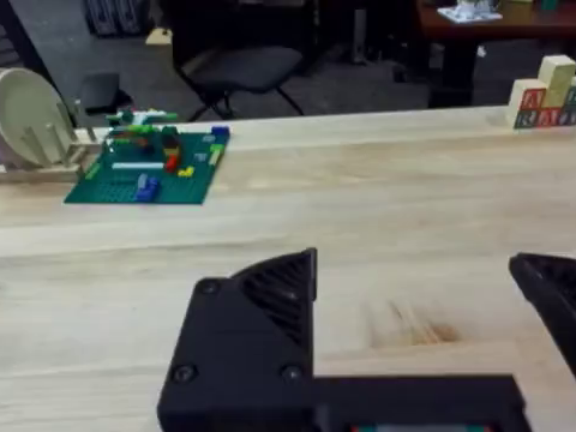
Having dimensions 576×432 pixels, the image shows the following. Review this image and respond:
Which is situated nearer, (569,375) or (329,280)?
(569,375)

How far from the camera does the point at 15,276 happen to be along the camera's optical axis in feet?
1.373

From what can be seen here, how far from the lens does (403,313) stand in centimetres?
36.0

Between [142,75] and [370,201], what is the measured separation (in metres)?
3.075

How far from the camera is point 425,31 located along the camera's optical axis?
1335mm

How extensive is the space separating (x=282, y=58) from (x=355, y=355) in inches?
74.07

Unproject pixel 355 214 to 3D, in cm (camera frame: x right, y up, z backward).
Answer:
(7.3, 0.2, -46.2)

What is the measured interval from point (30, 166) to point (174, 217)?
0.191 meters

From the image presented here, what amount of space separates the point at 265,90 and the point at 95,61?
7.152 feet

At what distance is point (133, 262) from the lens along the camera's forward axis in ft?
1.391

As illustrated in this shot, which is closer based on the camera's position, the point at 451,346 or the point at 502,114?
the point at 451,346

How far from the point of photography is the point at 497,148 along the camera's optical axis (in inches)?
21.60

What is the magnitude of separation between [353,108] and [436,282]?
2.236 m

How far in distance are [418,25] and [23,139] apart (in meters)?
1.281

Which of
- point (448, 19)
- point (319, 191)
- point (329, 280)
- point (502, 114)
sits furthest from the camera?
point (448, 19)

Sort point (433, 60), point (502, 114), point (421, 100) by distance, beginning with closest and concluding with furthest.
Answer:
1. point (502, 114)
2. point (421, 100)
3. point (433, 60)

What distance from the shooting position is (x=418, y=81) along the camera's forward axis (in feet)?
8.994

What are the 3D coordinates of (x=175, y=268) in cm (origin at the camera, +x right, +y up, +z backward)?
(-10.4, -4.9, -41.6)

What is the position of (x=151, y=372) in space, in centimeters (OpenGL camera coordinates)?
(-10.1, -11.7, -33.4)

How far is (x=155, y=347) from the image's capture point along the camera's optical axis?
351mm

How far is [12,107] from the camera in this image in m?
0.492

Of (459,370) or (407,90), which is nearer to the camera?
(459,370)

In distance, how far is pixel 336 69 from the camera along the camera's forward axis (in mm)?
2987
